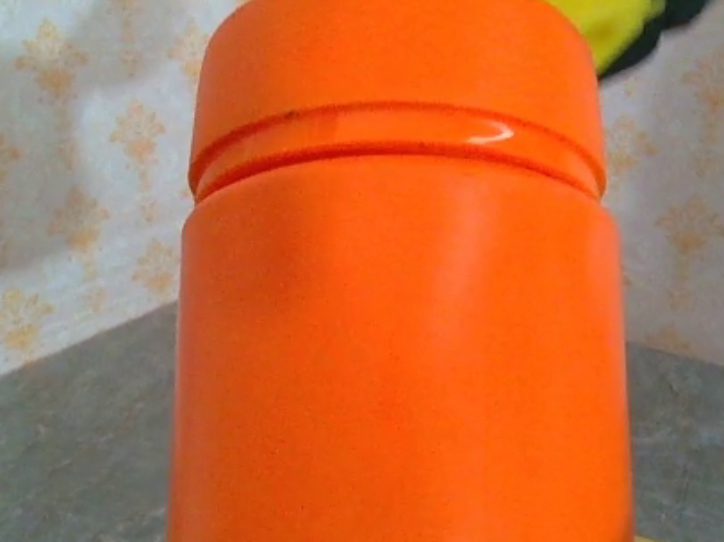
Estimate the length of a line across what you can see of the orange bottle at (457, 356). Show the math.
True size ≈ 4.6 cm
Endpoints: (179, 356), (623, 356)
Size in pixels = 623 − 179 = 444 px
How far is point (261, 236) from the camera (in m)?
0.064
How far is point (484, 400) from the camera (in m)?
0.061
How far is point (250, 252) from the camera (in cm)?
6.4
